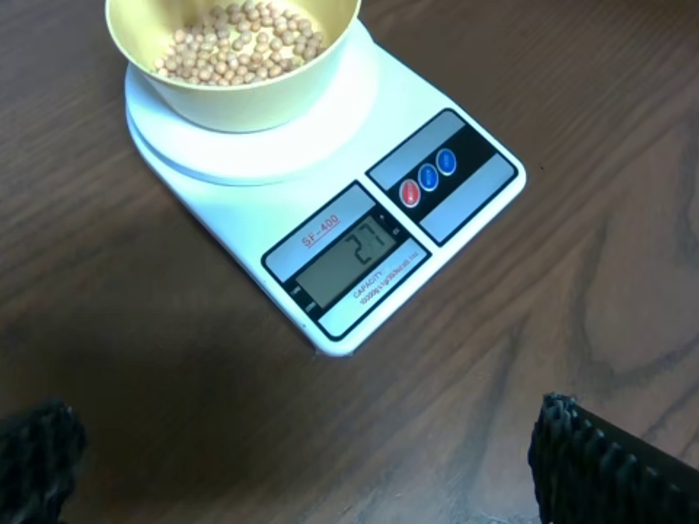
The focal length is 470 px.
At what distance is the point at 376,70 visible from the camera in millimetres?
267

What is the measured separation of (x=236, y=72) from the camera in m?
0.235

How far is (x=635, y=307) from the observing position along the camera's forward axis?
252mm

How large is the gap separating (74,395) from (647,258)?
0.985ft

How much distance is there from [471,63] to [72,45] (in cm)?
27.0

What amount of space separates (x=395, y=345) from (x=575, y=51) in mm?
241

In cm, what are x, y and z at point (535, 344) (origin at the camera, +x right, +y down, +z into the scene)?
(9.1, 4.0, 24.0)

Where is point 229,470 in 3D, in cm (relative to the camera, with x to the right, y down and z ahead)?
(-5.4, 9.3, 20.6)

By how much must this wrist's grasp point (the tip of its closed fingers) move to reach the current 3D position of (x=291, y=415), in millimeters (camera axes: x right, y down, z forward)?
(-18, 37, 123)

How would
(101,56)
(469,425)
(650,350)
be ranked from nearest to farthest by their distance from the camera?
(469,425), (650,350), (101,56)

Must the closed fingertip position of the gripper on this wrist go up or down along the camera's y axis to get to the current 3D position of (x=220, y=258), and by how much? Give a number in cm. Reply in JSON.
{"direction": "up", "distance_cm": 3.6}

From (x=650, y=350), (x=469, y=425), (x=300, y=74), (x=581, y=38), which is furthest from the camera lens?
(x=581, y=38)

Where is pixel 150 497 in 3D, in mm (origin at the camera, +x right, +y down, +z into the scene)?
(-87, 103, 199)

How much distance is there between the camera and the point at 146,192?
0.262 meters

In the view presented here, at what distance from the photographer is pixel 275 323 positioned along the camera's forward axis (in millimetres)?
235

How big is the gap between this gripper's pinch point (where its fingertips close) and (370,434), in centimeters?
13.1

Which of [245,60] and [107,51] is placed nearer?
[245,60]

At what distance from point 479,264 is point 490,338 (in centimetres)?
4.0

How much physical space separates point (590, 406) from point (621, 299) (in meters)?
0.061

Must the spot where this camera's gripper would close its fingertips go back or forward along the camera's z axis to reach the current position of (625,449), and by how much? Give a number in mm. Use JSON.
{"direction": "back", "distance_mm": 18}

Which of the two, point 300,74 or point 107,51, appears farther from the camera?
point 107,51

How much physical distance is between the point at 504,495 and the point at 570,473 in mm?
141

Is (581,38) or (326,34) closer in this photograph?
(326,34)

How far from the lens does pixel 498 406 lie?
0.226m

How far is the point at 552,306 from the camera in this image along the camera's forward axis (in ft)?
0.817

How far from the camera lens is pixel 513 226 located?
0.877ft

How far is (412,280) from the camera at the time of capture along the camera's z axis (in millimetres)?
235
